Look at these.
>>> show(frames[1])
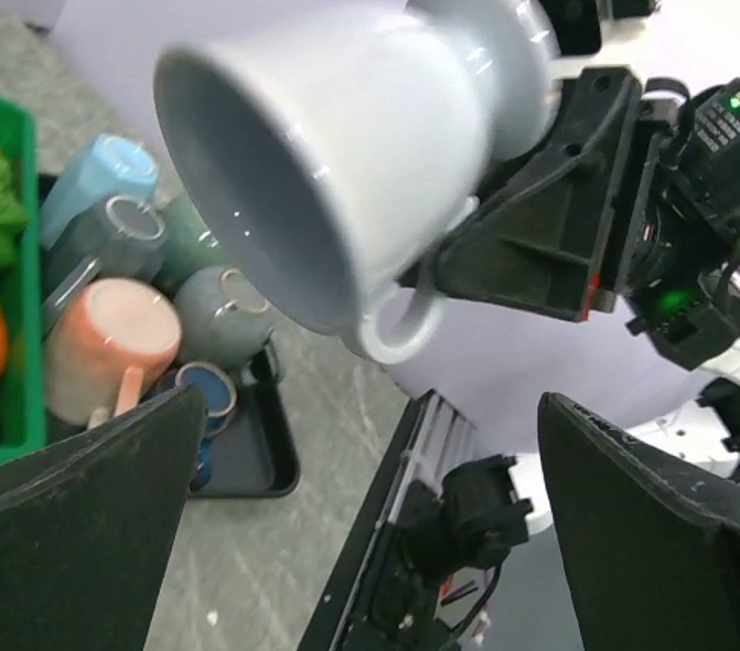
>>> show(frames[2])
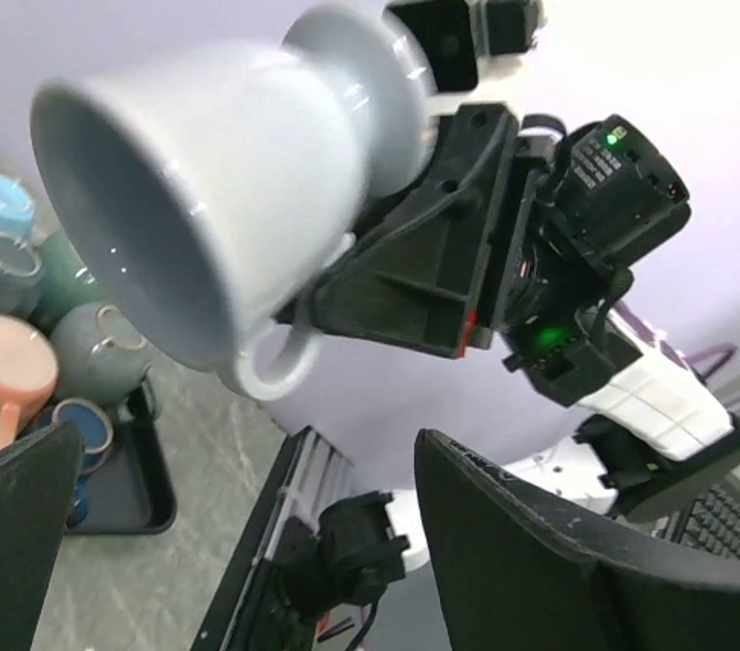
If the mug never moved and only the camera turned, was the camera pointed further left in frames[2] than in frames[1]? No
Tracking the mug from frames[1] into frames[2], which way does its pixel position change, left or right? Left
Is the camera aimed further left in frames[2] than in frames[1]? No
